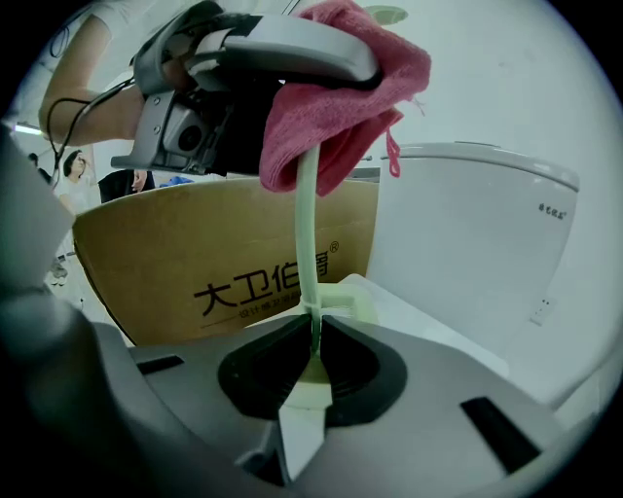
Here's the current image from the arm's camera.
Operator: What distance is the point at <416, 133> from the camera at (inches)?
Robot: Looks like 13.7in.
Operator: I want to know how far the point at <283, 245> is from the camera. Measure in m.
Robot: I'd say 0.342m.
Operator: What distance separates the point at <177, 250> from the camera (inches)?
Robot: Depth: 8.7in.
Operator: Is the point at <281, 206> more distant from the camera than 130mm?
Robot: Yes
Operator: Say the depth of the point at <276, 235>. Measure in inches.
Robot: Looks like 12.8in.
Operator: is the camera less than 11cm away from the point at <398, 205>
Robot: No
